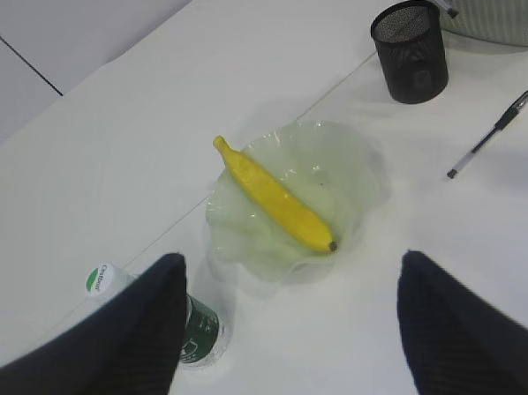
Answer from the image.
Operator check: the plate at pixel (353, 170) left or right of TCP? Right
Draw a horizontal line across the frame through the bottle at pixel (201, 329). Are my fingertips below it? No
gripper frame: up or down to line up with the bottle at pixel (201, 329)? Down
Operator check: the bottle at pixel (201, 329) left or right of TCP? Left
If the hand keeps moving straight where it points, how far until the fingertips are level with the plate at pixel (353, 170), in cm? 39.4cm
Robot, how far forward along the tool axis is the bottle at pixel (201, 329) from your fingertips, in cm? 25.1cm
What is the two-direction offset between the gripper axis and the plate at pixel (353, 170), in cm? Right: 8.1cm / down: 11.9cm
